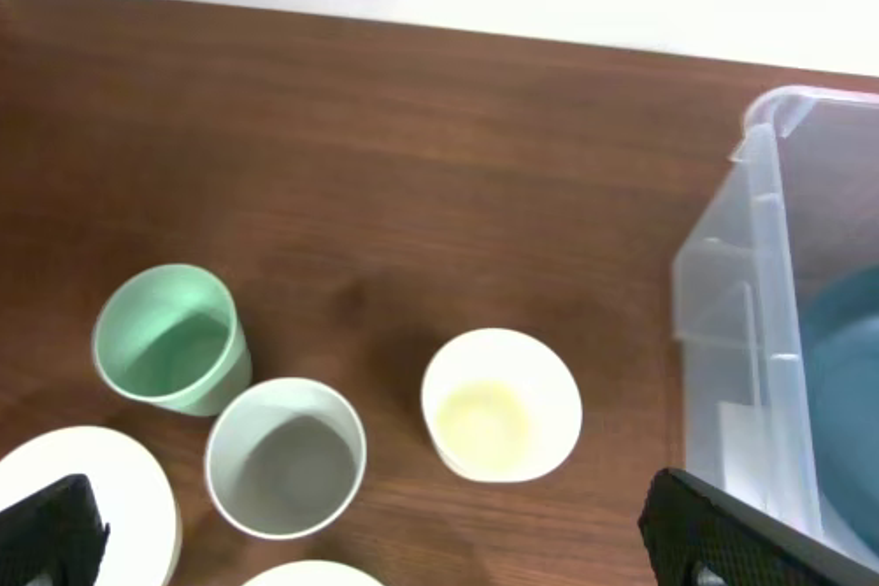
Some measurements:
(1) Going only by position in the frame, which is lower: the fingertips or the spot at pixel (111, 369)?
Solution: the fingertips
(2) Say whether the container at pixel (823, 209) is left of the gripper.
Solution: nope
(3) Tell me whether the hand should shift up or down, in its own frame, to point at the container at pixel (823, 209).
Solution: down
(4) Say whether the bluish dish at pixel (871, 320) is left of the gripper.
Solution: nope
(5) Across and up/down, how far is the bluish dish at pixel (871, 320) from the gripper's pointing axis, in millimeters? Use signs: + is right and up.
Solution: 309, -94
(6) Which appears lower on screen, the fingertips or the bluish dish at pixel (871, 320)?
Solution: the fingertips
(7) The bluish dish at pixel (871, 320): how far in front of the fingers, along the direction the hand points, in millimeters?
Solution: 244
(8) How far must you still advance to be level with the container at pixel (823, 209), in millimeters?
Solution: 267
